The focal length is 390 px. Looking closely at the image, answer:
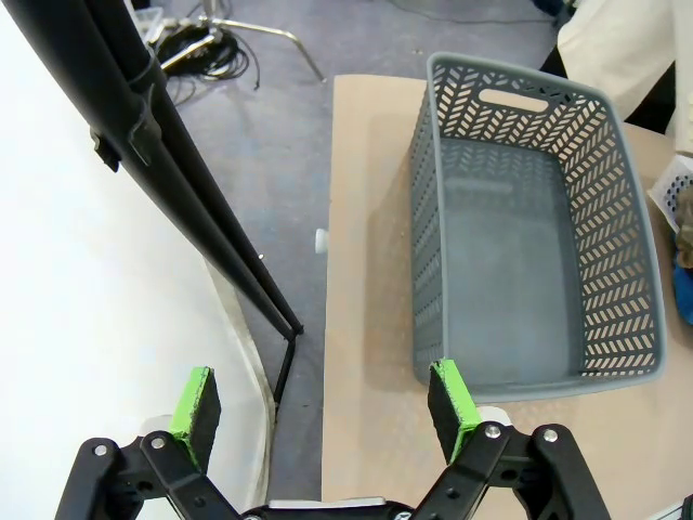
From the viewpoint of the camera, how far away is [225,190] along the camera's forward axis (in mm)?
1388

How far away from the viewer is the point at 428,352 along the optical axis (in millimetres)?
314

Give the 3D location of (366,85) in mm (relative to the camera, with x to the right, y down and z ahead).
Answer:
(27, -227, 467)

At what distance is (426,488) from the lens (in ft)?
1.098

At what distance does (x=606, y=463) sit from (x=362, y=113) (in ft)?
1.696

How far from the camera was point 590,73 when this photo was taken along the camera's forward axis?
540 millimetres

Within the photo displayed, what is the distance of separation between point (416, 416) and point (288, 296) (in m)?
0.962

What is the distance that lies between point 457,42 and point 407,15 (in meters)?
0.297

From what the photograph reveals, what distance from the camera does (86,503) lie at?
6.1cm

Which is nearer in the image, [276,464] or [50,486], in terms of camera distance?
[50,486]

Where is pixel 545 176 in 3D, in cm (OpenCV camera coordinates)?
(24.9, -10.8, 44.0)

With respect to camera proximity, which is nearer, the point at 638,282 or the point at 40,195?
the point at 638,282

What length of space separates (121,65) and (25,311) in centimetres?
29.5

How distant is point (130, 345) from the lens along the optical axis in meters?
0.494

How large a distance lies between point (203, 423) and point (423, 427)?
0.294 meters

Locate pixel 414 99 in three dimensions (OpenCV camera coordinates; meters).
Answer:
(0.087, -0.208, 0.464)

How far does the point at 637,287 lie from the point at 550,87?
0.223m

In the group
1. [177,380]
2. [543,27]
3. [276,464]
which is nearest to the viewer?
[177,380]

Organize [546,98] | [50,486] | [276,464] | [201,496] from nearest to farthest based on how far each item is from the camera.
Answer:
[201,496] → [50,486] → [546,98] → [276,464]

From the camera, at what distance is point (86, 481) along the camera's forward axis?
0.220 feet

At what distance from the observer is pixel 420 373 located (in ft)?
1.154

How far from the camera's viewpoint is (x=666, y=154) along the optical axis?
19.15 inches
